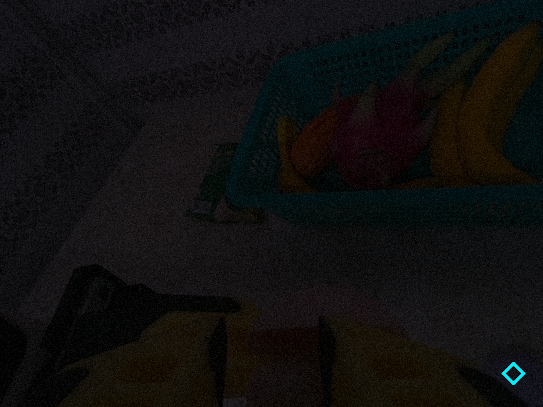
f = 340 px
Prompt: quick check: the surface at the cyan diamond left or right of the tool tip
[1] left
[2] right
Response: [2]

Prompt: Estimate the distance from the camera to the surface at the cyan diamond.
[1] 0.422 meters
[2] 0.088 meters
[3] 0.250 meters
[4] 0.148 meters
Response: [3]

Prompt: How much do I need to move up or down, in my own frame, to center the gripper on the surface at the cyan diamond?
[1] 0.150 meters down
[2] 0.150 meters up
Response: [1]

